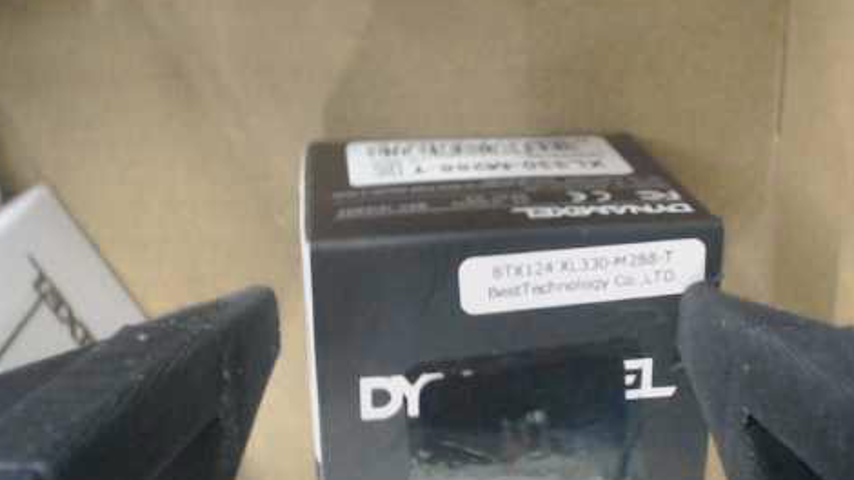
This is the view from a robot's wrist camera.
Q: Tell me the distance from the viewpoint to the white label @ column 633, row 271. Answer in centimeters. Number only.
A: 15.9
